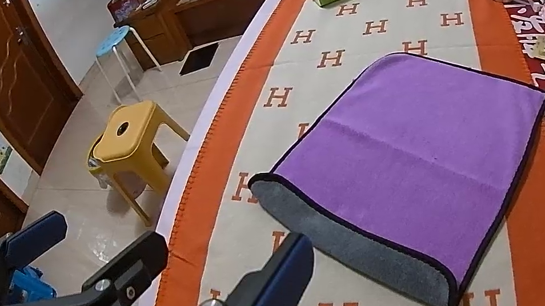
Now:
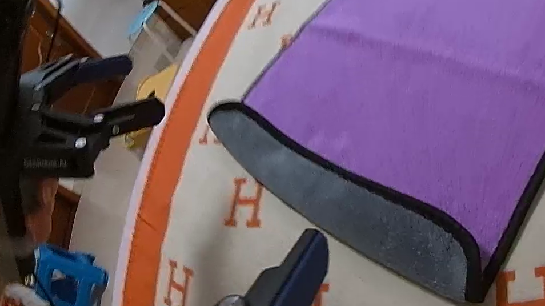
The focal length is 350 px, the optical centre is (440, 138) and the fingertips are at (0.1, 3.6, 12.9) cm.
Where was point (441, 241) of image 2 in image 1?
[434, 275]
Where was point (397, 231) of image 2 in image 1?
[408, 270]
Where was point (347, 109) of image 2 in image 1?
[364, 192]
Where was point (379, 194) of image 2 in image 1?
[393, 248]
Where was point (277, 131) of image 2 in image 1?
[312, 201]
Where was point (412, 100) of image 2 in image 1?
[408, 190]
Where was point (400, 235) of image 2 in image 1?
[410, 272]
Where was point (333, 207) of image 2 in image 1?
[363, 256]
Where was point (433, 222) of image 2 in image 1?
[429, 265]
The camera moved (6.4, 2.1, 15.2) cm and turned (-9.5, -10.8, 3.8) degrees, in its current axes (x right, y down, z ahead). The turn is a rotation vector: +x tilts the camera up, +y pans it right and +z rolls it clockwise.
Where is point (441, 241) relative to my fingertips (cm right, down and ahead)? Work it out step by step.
Match in image 1: (434, 275)
Lens distortion: small
Corrected for the turn = (434, 275) rotated by (9.5, 10.8, -3.8) degrees = (506, 211)
Disparity in x = 506 − 441 = 65 px
Pixels from centre = 506 − 440 = 66 px
Depth = (focal length × move right − pixels from centre × move ahead) / disparity = (350 × 6.4 − 66 × 15.2) / 65 = (2240 − 1003.2) / 65 = 1236.8 / 65 = 19.0 cm
Right of the camera ≈ 0.1 cm
Down from the camera ≈ 5.8 cm
From the fingertips = (right, down, depth) − fingertips = (0.1, 5.8, 19.0) − (0.1, 3.6, 12.9) = (0.0, 2.2, 6.1) cm
Between the fingers? no
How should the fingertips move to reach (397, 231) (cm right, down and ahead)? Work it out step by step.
Match in image 1: (408, 270)
Lens distortion: small
Corrected for the turn = (408, 270) rotated by (9.5, 10.8, -3.8) degrees = (481, 207)
Disparity in x = 481 − 397 = 84 px
Pixels from centre = 481 − 440 = 41 px
Depth = (focal length × move right − pixels from centre × move ahead) / disparity = (350 × 6.4 − 41 × 15.2) / 84 = (2240 − 623.2) / 84 = 1616.8 / 84 = 19.2 cm
Right of the camera ≈ -2.4 cm
Down from the camera ≈ 5.3 cm
From the fingertips = (right, down, depth) − fingertips = (-2.4, 5.3, 19.2) − (0.1, 3.6, 12.9) = (-2.5, 1.7, 6.3) cm
Between the fingers? no
